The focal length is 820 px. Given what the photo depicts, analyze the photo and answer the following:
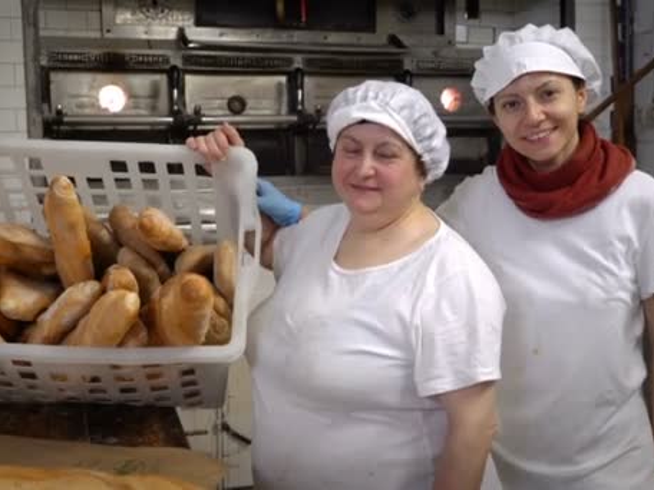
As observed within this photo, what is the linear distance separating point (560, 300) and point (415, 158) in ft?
1.59

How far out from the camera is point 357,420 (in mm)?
1255

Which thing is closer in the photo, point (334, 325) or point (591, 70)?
point (334, 325)

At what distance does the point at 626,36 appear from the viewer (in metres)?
2.92

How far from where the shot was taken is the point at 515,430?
5.46ft

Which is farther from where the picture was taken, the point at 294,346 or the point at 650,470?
the point at 650,470

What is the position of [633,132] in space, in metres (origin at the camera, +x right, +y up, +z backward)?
(1.08, 0.40, -2.90)

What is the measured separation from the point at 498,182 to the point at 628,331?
394mm

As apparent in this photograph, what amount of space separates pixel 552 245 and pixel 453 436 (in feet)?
1.80

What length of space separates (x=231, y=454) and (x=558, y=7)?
2.04 m

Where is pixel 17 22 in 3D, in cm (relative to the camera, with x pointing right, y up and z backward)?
(-98, 71, -260)

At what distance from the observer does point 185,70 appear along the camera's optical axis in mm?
2793

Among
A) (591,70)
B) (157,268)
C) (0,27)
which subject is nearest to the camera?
(157,268)

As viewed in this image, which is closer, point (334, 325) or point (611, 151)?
point (334, 325)

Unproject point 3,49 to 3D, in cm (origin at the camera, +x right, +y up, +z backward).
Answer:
(-103, 62, -260)

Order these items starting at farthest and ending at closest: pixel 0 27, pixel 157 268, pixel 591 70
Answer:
pixel 0 27 → pixel 591 70 → pixel 157 268

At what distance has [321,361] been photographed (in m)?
1.24

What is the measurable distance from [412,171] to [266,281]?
1.51 m

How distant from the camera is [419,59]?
3.01 metres

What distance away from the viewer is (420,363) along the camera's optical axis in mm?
1190

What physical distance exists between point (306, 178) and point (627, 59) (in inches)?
47.9

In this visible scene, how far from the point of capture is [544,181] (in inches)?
62.7

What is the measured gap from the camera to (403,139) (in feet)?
4.20
